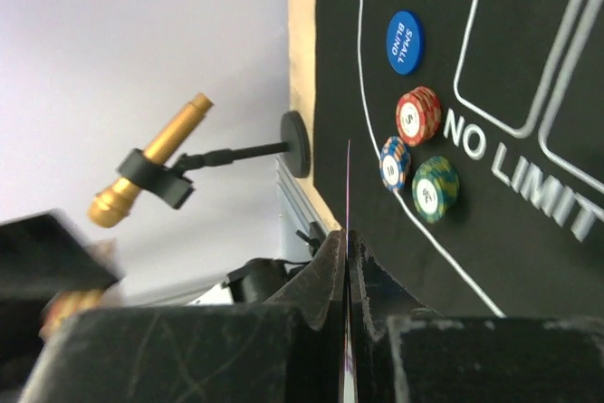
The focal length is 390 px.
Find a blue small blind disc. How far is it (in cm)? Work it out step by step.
Position in the image: (404, 42)
Endpoints: (405, 10), (405, 74)
Apparent size = 74 - 10 = 64 px
True size ≈ 4.8 cm
Distance = focal length * true size / apparent size = 390 * 4.8 / 64 = 29.2 cm
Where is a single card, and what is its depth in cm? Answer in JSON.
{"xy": [348, 181], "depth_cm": 48.6}
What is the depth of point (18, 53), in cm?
51.1
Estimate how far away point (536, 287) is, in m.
0.246
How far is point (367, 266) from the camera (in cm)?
10.4
